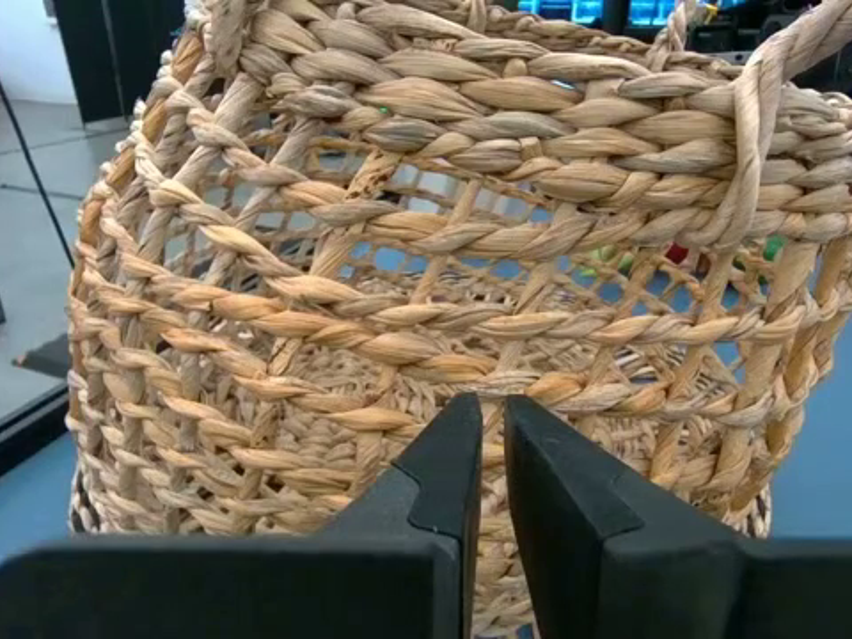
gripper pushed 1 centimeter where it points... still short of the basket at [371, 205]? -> Yes.
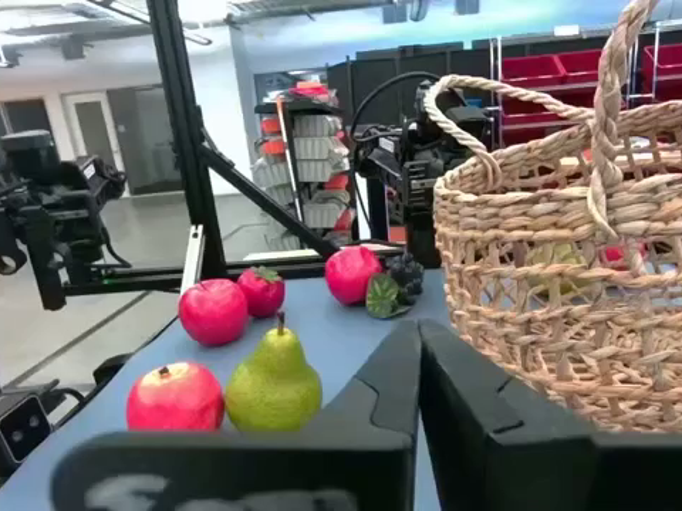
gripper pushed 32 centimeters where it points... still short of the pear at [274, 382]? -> No.
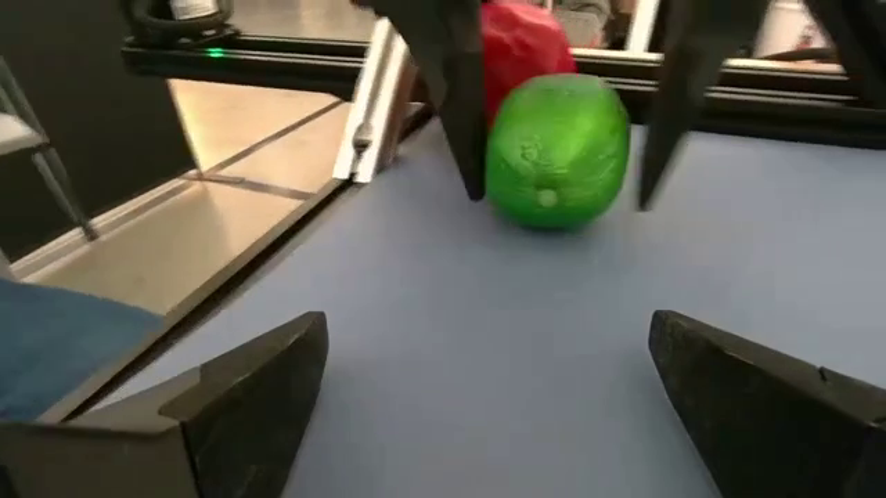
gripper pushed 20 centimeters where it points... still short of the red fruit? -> No.
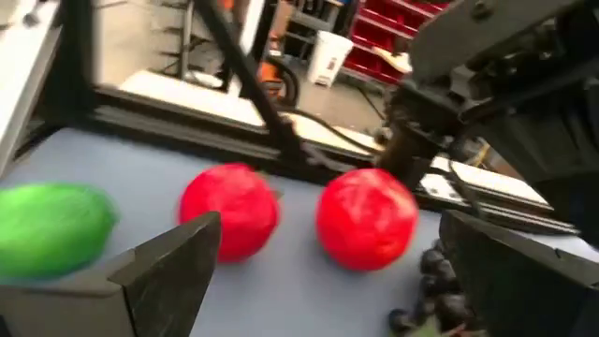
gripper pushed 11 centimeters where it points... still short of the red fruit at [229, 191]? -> No.
